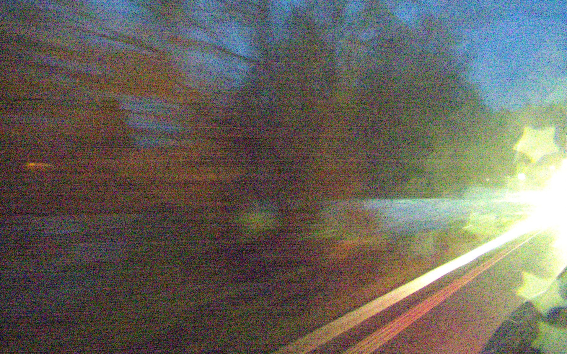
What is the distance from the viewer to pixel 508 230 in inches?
291

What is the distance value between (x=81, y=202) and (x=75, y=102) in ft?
2.69

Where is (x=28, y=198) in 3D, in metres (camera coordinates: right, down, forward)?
(-1.96, 0.18, 2.29)

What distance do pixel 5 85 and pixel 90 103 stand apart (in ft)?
2.05

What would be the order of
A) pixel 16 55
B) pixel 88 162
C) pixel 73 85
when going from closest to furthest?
pixel 73 85 → pixel 88 162 → pixel 16 55

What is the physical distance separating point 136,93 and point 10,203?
4.15 feet

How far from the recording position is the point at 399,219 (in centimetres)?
1199

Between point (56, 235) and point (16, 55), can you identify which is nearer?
point (16, 55)

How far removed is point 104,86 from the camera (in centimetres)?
269

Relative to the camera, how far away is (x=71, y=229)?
4993 mm

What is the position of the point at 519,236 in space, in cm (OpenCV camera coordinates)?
(599, 151, 733)

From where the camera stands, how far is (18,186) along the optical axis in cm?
216

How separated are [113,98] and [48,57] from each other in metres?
0.52

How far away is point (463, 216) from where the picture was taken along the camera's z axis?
1134 centimetres

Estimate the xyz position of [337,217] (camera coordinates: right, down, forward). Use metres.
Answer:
(1.35, 0.99, 6.88)

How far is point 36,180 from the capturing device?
2.27 meters

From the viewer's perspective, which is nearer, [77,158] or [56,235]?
[77,158]

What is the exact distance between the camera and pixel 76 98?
267cm

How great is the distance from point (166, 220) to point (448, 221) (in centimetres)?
941

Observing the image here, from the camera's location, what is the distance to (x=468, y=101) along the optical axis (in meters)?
42.5

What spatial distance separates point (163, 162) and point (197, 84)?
2.64 feet

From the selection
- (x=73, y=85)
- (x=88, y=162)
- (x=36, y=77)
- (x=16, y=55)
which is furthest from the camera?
(x=16, y=55)
